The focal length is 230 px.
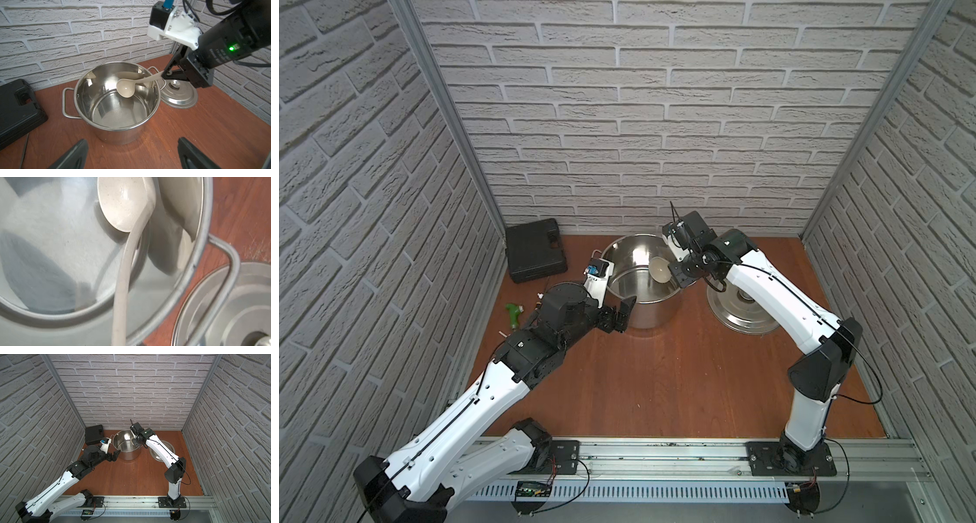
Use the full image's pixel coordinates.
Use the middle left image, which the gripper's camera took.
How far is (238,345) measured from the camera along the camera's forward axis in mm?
346

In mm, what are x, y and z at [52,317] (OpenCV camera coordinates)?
(-111, 69, 298)

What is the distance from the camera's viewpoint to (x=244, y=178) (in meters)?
0.390

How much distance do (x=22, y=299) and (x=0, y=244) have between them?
7.3cm

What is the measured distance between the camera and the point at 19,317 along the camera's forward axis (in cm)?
28.6

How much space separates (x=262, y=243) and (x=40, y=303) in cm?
34.8

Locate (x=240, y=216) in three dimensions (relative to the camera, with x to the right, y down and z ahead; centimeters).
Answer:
(16.5, -6.8, 38.3)

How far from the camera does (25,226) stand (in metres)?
0.300

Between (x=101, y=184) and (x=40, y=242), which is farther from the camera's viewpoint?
(x=40, y=242)

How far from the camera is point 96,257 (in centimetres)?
31.7

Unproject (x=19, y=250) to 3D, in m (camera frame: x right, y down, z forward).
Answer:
(-0.153, -0.014, 0.296)

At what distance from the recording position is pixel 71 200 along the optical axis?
0.315 m

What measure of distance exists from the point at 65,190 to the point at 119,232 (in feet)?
0.298

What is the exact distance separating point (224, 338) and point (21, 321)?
0.279 metres

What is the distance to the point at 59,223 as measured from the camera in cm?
31.0

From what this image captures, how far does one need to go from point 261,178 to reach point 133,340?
36.4 centimetres

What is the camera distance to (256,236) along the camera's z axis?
0.387 meters

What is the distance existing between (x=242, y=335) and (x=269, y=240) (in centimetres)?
15.2

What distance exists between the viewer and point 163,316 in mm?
166
